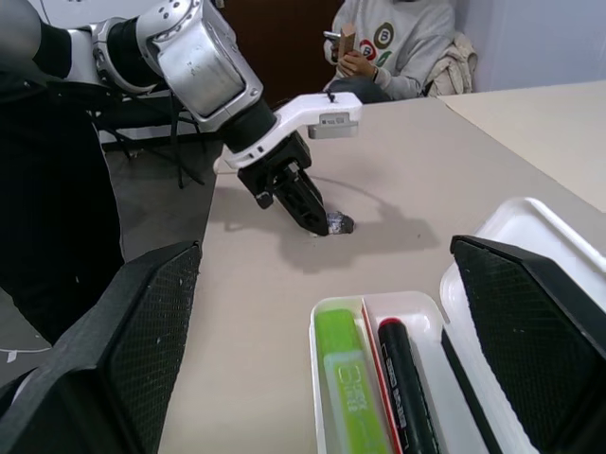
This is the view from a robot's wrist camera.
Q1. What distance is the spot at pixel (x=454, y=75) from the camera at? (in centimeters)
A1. About 122 centimeters from the camera.

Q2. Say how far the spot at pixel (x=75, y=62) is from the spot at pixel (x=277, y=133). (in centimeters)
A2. About 18 centimeters, straight-line.

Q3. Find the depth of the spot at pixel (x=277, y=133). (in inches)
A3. Roughly 12 inches.

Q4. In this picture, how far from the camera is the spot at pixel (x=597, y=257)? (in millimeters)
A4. The depth is 168 millimeters.

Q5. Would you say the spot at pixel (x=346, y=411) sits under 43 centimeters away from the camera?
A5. yep

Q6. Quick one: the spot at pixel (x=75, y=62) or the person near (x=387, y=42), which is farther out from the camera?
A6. The person near (x=387, y=42) is the farther one.

